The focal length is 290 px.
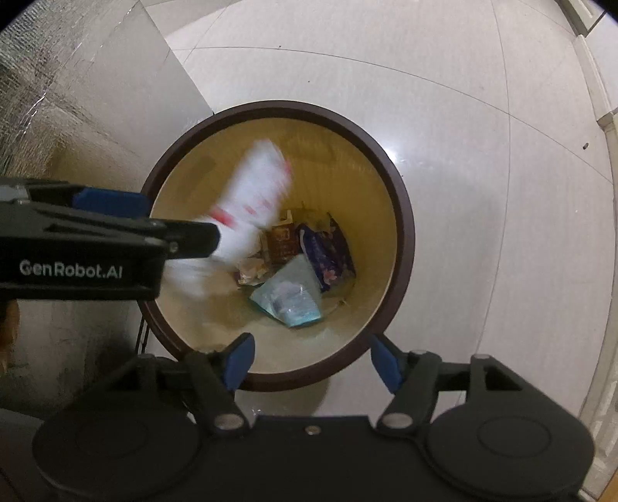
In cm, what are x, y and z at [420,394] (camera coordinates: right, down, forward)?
(2.7, 3.3, 6.7)

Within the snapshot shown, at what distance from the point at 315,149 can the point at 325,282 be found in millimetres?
215

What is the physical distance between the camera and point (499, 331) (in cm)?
44.7

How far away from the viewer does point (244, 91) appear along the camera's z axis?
1.689ft

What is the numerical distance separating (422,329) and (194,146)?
0.429 metres

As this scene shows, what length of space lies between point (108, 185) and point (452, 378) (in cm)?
39.1

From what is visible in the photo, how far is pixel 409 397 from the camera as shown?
0.066 m

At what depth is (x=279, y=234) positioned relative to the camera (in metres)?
0.456

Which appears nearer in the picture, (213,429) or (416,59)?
(213,429)

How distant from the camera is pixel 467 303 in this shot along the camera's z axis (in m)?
0.455

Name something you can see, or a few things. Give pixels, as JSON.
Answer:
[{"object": "clear pale-blue packet", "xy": [290, 297]}]

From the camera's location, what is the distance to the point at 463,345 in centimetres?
45.0

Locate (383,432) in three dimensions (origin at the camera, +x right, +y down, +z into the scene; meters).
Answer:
(0.014, 0.035, 0.053)

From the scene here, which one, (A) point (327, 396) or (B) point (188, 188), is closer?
(B) point (188, 188)

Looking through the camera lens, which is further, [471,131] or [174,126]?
[471,131]

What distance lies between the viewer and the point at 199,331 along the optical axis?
0.878 ft

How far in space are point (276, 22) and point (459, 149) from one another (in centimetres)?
55.5

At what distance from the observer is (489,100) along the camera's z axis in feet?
1.575
